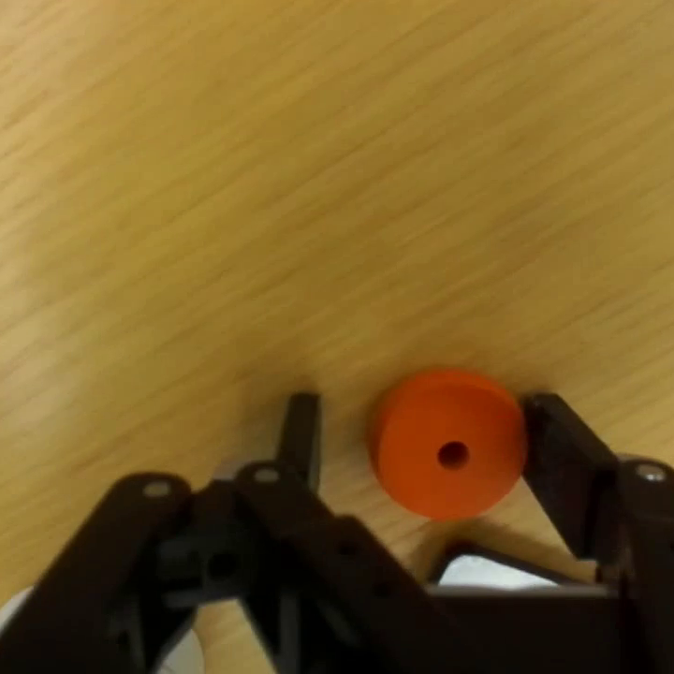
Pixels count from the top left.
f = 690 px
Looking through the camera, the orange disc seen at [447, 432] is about 0.16 meters away.
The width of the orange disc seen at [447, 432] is 0.04 meters.
